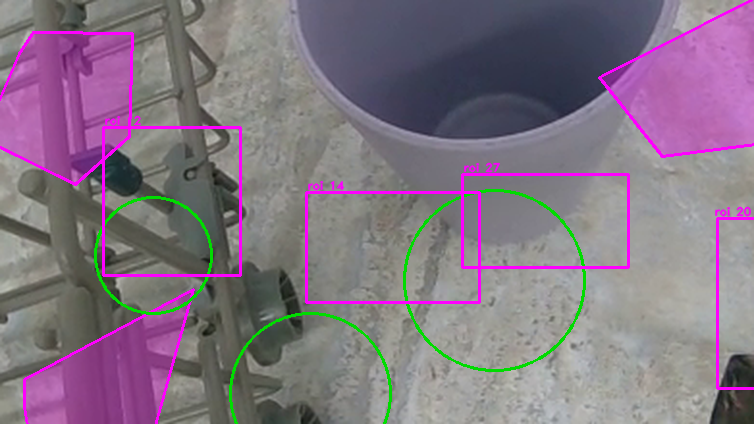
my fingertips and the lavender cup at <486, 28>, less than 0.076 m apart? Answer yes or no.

no

